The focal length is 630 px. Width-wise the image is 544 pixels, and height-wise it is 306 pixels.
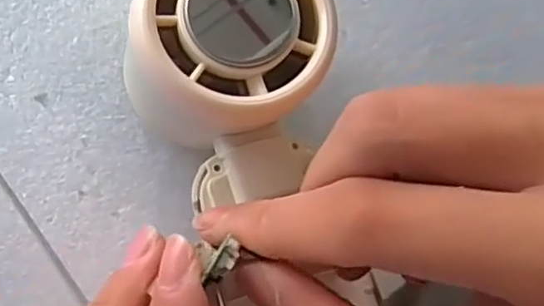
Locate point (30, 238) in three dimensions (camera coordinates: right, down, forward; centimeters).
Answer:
(-7.9, 2.9, 20.0)

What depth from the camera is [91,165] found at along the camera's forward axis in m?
0.207

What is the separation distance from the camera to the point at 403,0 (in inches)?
9.41

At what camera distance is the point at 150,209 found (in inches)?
8.29

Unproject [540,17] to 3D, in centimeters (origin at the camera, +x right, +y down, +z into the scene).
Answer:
(9.3, -5.0, 25.0)

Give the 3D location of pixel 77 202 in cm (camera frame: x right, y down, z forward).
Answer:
(-6.4, 1.7, 20.4)

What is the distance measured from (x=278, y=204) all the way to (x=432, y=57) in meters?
0.109

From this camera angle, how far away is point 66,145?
0.205 m

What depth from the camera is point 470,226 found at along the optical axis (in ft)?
0.455

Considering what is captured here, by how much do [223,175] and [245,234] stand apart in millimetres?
26

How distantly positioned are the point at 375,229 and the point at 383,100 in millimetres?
28

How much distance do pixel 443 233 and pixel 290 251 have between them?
3.3 cm

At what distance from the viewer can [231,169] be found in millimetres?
182

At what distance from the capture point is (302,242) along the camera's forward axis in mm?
152

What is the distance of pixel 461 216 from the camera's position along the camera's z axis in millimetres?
140

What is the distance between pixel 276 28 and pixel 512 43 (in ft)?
0.369

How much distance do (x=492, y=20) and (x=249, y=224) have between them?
0.135 meters

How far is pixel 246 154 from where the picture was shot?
0.600 feet
